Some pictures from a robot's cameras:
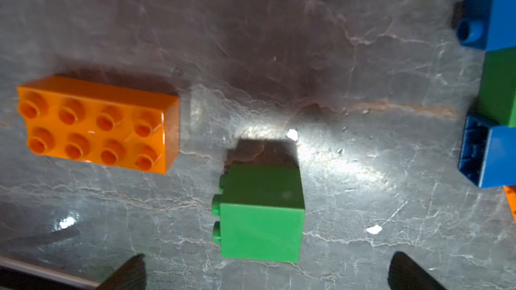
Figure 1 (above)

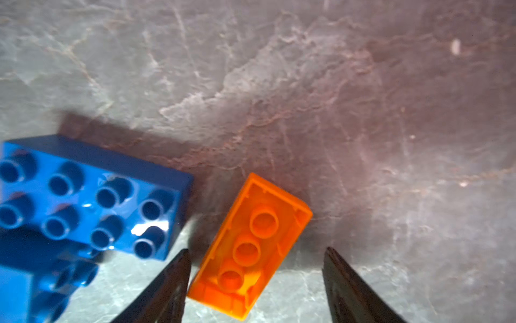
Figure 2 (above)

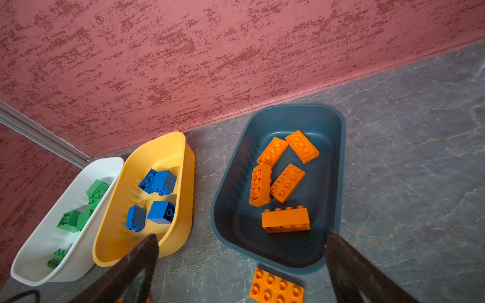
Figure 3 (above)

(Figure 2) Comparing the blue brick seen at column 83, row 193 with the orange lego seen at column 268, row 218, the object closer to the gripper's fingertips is the orange lego.
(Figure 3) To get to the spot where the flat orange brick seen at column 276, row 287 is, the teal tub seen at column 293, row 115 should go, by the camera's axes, 0.057 m to the left, 0.224 m down and 0.113 m back.
